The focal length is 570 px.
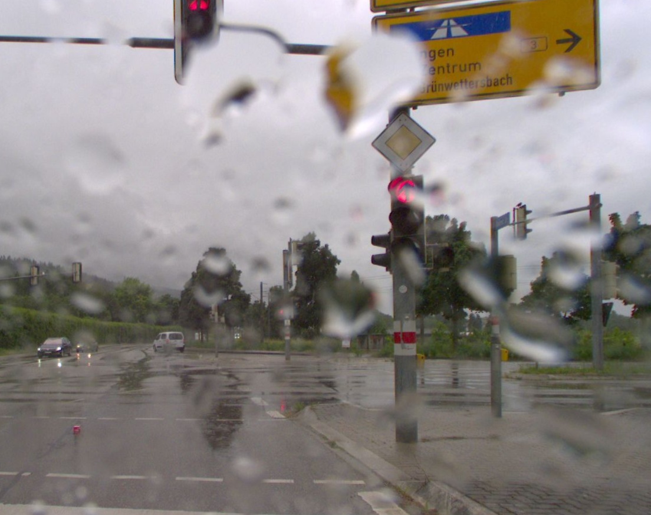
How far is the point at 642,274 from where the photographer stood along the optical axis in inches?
1625

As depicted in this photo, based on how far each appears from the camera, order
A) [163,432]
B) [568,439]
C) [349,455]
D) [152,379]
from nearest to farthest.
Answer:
1. [349,455]
2. [163,432]
3. [568,439]
4. [152,379]

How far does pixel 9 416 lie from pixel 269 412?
4.84 m

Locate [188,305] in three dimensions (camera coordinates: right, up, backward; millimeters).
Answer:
(-12929, -4279, -52774)

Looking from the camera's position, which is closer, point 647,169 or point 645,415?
point 647,169

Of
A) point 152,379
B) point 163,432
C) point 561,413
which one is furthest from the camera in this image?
point 152,379

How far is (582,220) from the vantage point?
8.62 metres

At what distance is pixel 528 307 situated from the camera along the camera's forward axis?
190ft

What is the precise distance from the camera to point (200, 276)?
52.6 m

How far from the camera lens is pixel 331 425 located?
29.6ft

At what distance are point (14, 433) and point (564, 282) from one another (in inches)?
2203

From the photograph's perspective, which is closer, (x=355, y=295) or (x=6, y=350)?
(x=355, y=295)

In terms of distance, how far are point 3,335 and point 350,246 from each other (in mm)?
45782

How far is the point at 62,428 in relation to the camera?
26.5 feet

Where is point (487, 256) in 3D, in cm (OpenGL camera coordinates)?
(1002, -13, -4320)

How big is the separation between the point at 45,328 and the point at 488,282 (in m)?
40.2

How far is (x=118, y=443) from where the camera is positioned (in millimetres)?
6977

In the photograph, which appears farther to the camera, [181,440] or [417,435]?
[417,435]

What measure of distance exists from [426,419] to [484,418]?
1.10m

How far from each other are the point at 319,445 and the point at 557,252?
5552 cm

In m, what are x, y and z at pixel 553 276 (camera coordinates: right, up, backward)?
(18.96, -2.03, -58.78)

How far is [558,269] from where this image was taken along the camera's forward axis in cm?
5845

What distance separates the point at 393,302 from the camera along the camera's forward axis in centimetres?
811
